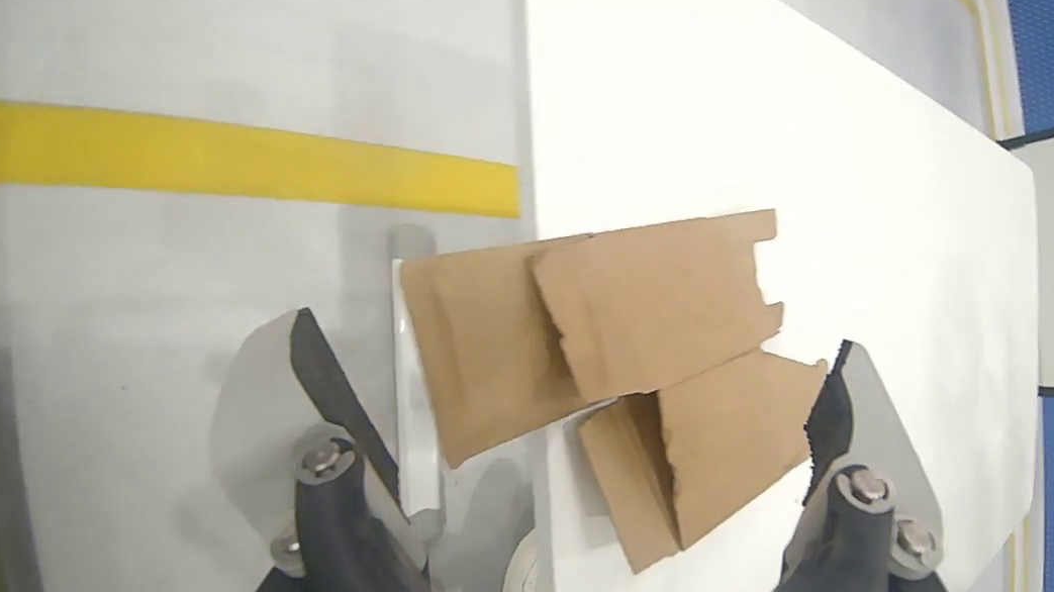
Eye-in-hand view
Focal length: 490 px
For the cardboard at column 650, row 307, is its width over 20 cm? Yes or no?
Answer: no
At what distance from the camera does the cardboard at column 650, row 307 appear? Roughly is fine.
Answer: approx. 22 cm
